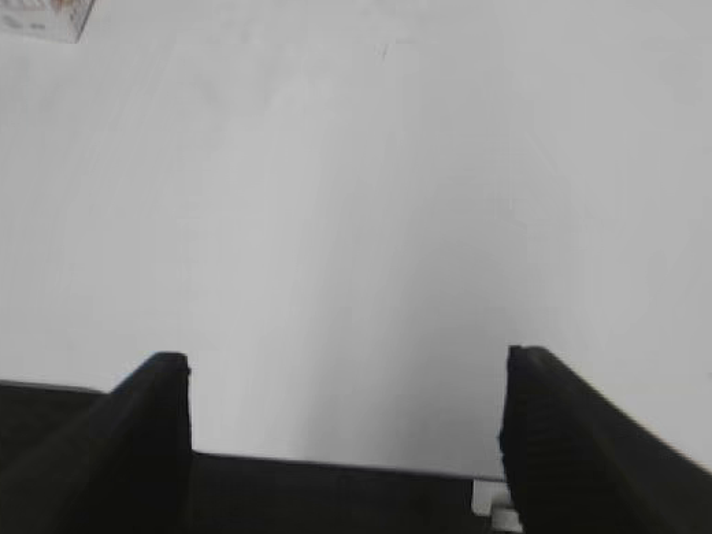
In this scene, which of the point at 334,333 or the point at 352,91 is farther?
the point at 352,91

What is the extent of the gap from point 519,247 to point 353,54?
5.82 inches

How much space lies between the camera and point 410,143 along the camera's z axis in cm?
37.3

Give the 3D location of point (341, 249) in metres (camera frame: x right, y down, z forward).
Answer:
(-0.008, -0.009, 0.353)

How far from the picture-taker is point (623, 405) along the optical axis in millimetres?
329

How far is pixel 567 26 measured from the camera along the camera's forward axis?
39.7 cm

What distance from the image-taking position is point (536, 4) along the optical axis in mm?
402

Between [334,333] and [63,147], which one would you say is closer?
[334,333]

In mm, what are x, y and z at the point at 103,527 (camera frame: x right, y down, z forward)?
(-31, 32, 84)

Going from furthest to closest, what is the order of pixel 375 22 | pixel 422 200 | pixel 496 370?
pixel 375 22 → pixel 422 200 → pixel 496 370

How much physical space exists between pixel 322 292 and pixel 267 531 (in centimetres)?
74.3

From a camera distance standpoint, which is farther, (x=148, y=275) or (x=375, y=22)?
(x=375, y=22)

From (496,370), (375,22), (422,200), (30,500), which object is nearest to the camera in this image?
(30,500)

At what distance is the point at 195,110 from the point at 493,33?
17.9 centimetres

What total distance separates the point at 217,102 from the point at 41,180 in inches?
4.07

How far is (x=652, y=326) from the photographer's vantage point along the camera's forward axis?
0.34 metres

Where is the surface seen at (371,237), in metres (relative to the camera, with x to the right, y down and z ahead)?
(0.008, -0.016, 0.356)

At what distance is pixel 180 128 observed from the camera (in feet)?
1.23

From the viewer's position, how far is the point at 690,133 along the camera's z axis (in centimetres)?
37.6

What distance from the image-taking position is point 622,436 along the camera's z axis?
88mm

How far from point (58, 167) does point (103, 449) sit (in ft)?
1.05

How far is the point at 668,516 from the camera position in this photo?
2.78 inches

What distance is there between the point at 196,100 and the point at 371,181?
111 millimetres
